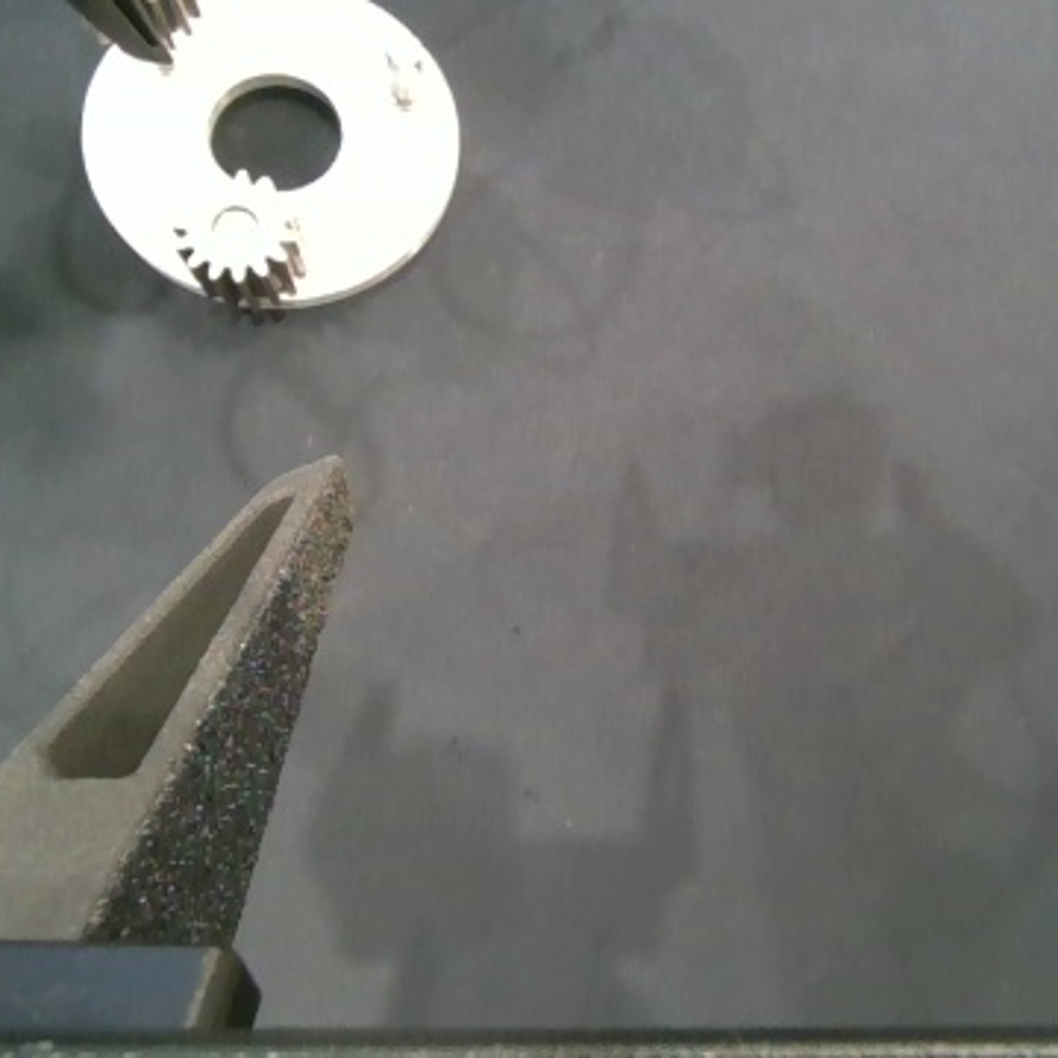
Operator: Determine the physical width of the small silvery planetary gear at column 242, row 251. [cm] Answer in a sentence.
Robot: To fit around the small silvery planetary gear at column 242, row 251, the fingers should spread 4.2 cm.
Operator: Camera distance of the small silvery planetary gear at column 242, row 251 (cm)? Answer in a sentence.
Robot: From where the picture was taken, the small silvery planetary gear at column 242, row 251 is about 34.2 cm away.
